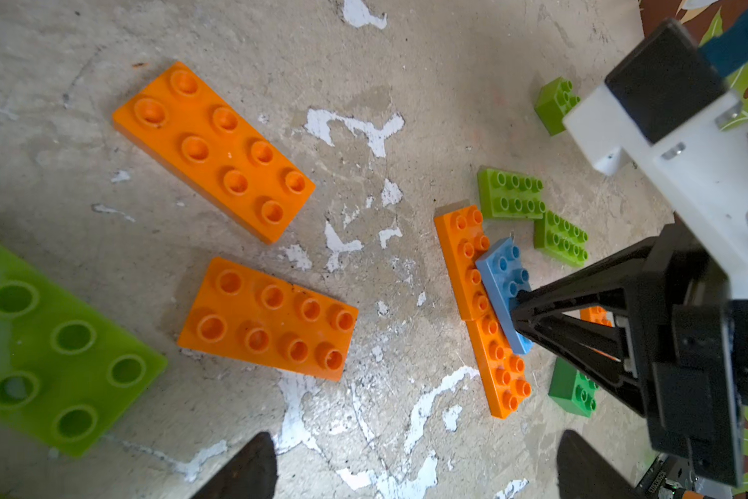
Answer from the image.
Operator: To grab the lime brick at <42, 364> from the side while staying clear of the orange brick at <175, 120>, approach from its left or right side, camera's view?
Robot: left
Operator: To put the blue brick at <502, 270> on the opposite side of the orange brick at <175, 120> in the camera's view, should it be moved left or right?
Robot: left
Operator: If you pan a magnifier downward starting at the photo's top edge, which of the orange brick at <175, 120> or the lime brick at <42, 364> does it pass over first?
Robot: the orange brick
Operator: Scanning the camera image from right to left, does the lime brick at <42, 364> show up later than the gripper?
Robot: yes
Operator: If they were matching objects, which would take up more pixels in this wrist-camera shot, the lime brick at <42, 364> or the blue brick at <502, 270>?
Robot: the lime brick
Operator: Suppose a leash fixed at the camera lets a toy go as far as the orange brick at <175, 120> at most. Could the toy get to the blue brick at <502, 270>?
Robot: no
